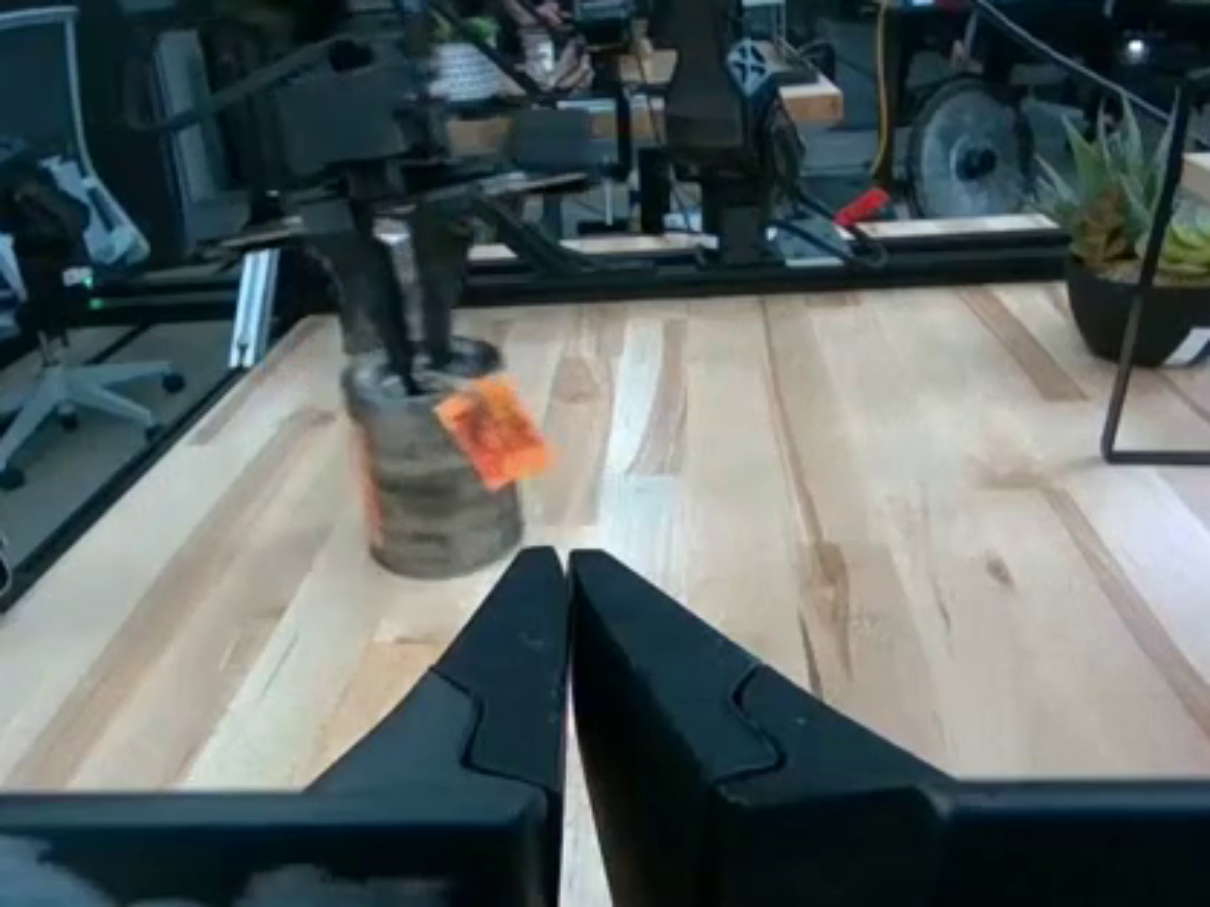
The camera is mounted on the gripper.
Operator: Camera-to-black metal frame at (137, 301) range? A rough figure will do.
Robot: 85 centimeters
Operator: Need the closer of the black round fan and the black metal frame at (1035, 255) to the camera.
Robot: The black metal frame
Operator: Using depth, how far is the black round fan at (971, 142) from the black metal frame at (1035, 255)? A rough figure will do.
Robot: 289 centimeters
